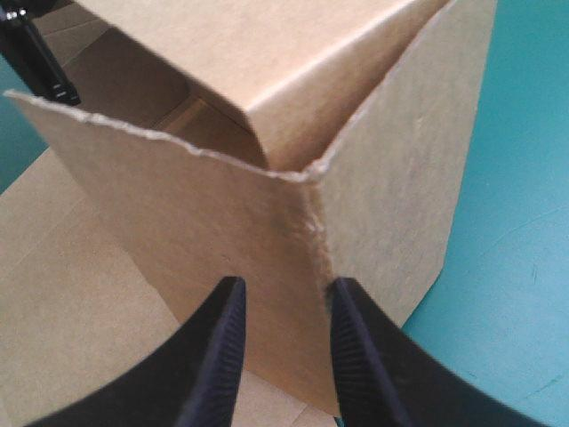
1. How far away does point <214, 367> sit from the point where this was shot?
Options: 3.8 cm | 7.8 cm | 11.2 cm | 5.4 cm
7.8 cm
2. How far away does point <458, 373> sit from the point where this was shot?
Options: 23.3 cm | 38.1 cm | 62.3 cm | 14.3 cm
23.3 cm
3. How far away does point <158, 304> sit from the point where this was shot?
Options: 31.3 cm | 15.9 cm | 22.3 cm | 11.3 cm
31.3 cm
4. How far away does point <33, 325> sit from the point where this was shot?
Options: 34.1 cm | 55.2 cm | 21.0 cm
34.1 cm
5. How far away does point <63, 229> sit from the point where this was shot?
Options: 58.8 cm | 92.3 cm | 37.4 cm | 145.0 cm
37.4 cm
